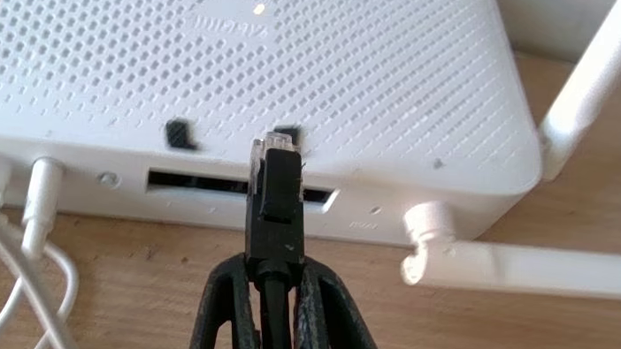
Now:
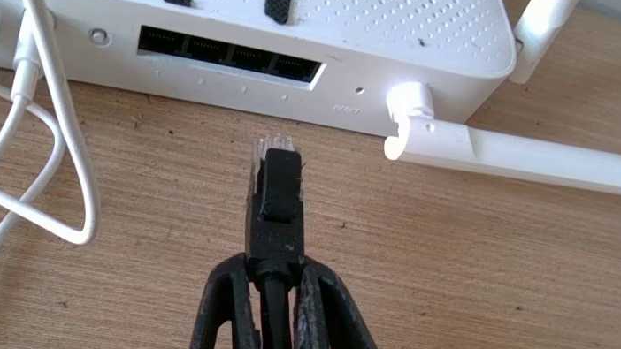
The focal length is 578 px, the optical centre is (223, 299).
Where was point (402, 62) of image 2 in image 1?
[417, 186]
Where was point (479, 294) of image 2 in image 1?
out of view
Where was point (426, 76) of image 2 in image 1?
[444, 196]
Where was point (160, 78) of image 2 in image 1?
[172, 208]
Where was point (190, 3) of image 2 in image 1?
[197, 146]
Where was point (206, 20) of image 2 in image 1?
[213, 162]
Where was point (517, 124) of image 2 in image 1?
[548, 215]
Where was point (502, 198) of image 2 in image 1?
[533, 303]
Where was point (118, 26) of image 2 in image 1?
[126, 170]
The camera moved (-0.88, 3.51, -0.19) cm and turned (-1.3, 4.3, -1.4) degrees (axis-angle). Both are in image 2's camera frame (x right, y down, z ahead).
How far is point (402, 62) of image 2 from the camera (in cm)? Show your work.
Same point in image 1: (417, 186)
Lens distortion: small
Without the rotation = (417, 186) rotated by (1.3, -4.3, 1.4) degrees = (373, 179)
Disparity in y = 179 - 62 = 117 px
Pixels from centre = 179 - 299 = -120 px
Depth = (focal length × move down - pixels from centre × move ahead) / disparity = (578 × 3.51 - (-120) × (-0.19)) / 117 = (2028.78 - 22.8) / 117 = 2005.98 / 117 = 17.1 cm
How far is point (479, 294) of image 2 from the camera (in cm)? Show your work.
Same point in image 1: out of view, so can't triangulate
Depth ≈ 18.3 cm
